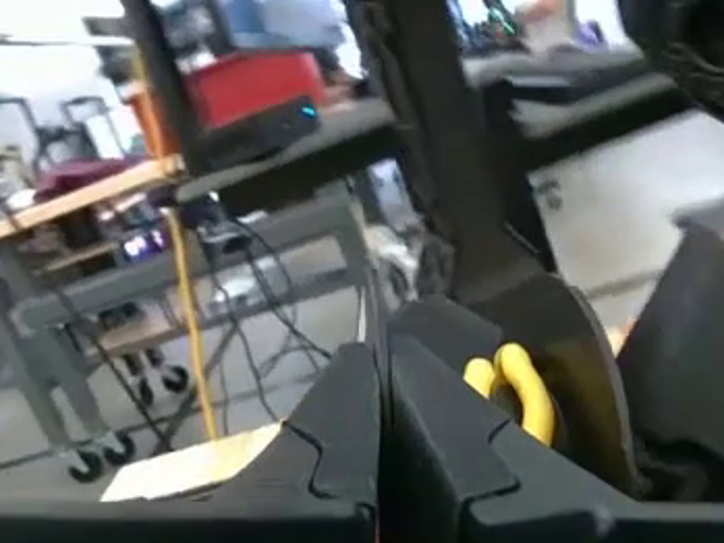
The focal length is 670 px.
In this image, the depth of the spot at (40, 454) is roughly 283 cm.
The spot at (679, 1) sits 17 cm from the camera.
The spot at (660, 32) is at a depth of 18 cm.
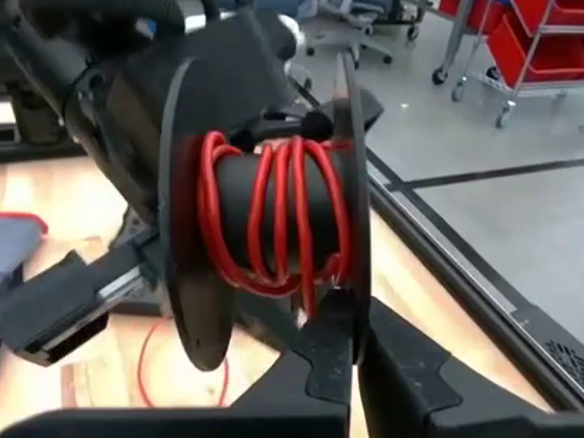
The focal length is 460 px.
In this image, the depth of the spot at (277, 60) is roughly 16 cm.
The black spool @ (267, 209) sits 11 cm from the camera.
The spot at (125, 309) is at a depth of 40 cm.
